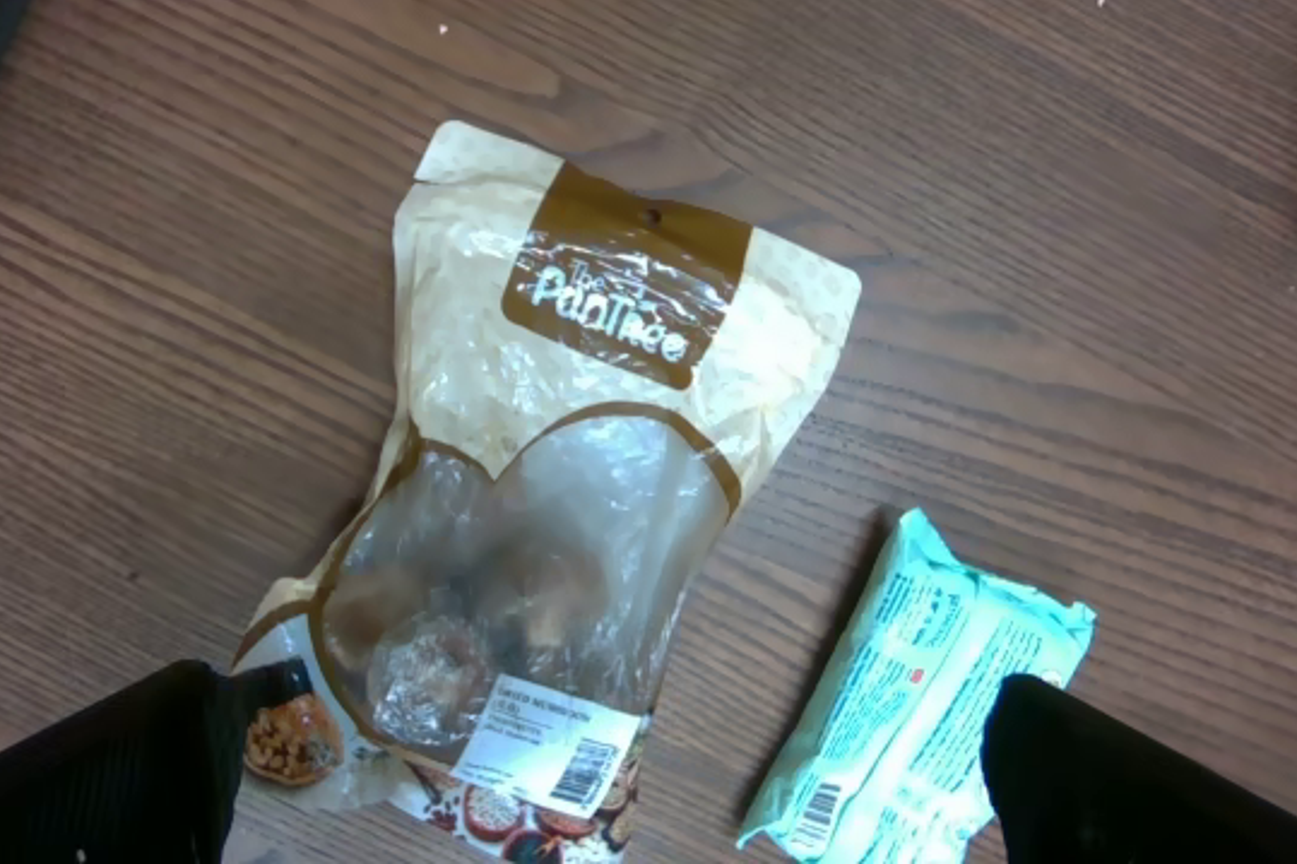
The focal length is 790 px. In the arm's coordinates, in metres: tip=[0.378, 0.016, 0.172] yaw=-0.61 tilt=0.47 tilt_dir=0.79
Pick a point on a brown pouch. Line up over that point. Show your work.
Brown pouch: at (554, 456)
Spot straight below the gripper: (561, 545)
Offset right in the image ≈ -0.002 m
Offset up in the image ≈ 0.028 m
Image right, in the arm's axes = (cos(yaw), sin(yaw)) = (cos(-0.61), sin(-0.61)) = (0.820, -0.573)
Image up, in the arm's axes = (-sin(yaw), cos(yaw)) = (0.573, 0.820)
Move = offset right × image right + offset up × image up = -0.002 × (0.820, -0.573) + 0.028 × (0.573, 0.820) = (0.014, 0.024) m
Target = tip + move = (0.378, 0.016) + (0.014, 0.024) = (0.392, 0.040) m
Length of the move = √(0.014² + 0.024²) = 0.028 m
Lined up already (within 0.02 m)? 0.028 ≥ 0.02, so no
